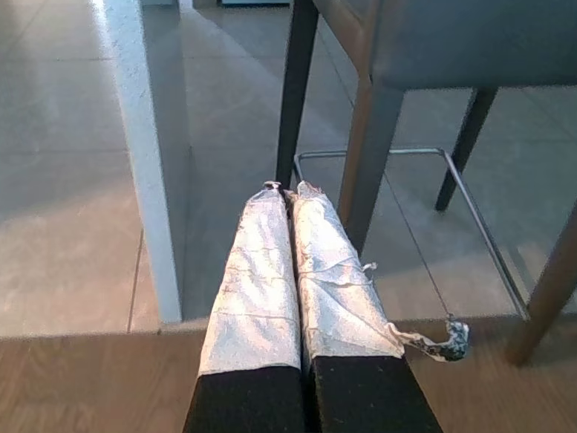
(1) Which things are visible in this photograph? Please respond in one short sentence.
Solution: The photograph shows two gripper fingers wrapped in pale tape, a dark chair or stool, a thin metal bar, a white upright panel, and a floor with tiled and wood-look areas.
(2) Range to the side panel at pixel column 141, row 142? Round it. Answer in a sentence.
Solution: Its depth is about 63cm.
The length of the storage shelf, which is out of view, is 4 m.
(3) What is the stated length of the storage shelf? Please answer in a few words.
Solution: 4 m.
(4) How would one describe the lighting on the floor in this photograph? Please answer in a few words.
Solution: Uneven, with bright patches and shadows.
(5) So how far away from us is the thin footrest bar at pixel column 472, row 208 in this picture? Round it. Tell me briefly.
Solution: Maybe 101cm.
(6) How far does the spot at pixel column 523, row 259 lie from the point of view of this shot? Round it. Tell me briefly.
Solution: 110cm from the camera.
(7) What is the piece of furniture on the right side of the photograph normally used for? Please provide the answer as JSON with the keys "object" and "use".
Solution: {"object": "chair or stool", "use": "sitting"}
